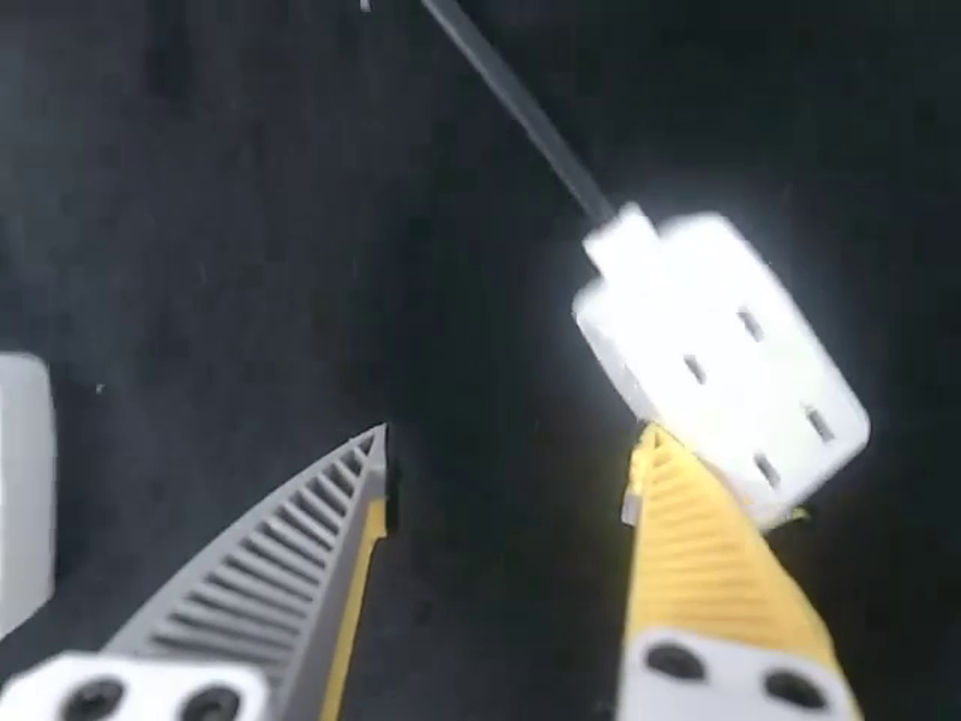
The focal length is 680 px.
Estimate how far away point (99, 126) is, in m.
0.13
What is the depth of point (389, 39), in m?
0.13
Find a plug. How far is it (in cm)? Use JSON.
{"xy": [701, 341], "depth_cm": 12.5}
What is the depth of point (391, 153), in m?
0.13
